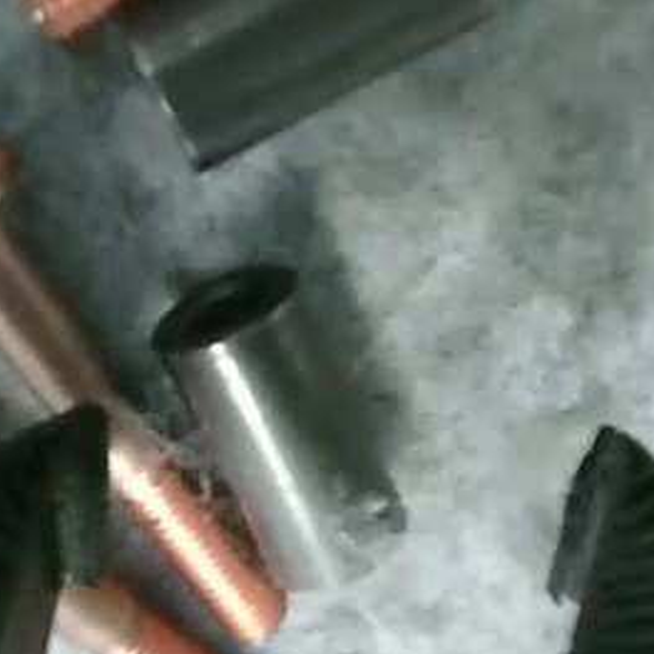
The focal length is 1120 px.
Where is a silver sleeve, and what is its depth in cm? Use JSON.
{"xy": [289, 443], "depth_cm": 12.1}
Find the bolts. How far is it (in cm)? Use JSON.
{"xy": [23, 307], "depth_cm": 12.2}
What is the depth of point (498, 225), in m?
0.129
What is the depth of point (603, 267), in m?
0.132
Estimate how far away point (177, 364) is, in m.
0.118
